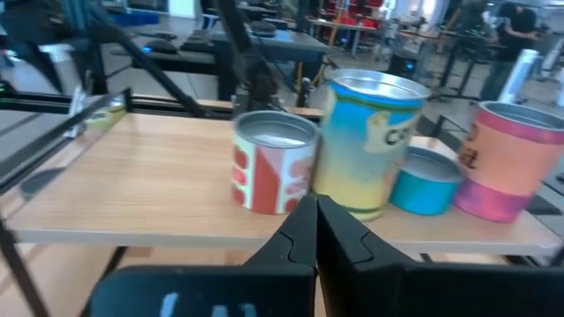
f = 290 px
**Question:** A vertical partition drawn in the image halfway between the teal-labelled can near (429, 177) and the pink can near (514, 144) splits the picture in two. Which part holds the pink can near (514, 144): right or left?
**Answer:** right

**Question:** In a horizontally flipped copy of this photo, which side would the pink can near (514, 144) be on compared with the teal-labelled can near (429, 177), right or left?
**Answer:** left

